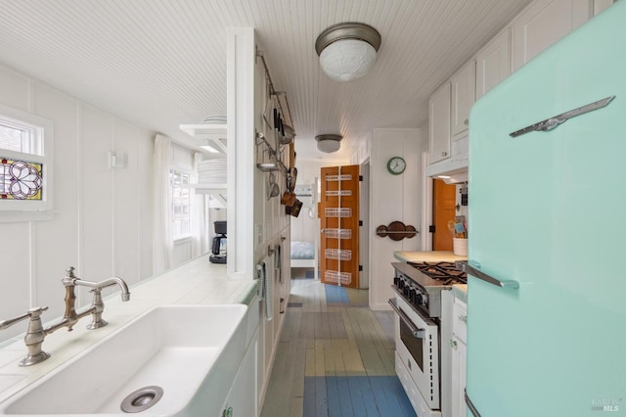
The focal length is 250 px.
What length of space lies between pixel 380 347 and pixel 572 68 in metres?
2.48

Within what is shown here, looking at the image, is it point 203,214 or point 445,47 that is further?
point 203,214

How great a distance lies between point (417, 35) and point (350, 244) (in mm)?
3205

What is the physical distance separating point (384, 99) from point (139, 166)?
331 cm

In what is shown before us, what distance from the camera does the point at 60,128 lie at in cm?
233

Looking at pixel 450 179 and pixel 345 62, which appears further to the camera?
pixel 450 179

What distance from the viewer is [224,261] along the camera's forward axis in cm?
189

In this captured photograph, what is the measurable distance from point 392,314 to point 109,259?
11.5 feet

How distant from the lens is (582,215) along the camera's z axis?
1.70 ft

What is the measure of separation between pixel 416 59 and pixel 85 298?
12.5ft

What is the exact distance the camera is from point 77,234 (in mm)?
2518

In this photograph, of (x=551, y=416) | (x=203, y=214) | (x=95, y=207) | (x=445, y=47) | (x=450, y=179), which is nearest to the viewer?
(x=551, y=416)

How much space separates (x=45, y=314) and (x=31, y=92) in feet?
6.39

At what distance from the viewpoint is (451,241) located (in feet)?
9.82

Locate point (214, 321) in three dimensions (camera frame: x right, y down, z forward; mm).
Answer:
(-417, 480, 1044)

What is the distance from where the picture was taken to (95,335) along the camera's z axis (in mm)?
810

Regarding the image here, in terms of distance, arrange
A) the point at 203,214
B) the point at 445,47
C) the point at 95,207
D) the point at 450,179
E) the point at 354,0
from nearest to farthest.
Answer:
the point at 354,0 < the point at 445,47 < the point at 450,179 < the point at 95,207 < the point at 203,214

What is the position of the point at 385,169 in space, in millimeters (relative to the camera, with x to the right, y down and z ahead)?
(969, -514, 3271)

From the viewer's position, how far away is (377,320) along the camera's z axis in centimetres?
297

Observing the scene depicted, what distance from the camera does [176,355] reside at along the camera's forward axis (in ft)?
3.29

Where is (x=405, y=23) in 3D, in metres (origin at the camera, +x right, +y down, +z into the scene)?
(0.52, -1.03, 1.37)

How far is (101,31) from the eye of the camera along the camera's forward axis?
1.45 metres

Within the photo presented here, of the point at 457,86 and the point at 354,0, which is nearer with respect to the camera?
the point at 354,0
